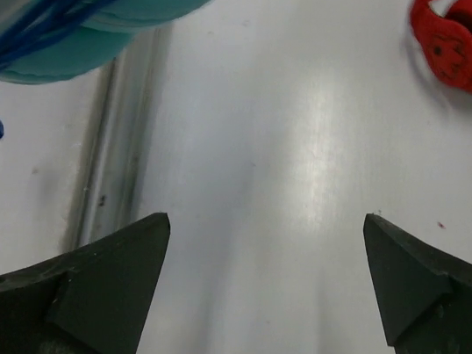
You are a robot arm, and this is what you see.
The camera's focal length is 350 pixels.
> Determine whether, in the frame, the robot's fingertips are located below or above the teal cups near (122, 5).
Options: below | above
below
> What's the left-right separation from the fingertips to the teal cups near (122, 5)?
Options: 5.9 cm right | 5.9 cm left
5.9 cm left
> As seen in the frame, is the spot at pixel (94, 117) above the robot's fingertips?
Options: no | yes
yes
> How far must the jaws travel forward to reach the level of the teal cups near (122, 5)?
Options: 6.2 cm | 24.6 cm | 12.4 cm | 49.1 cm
6.2 cm
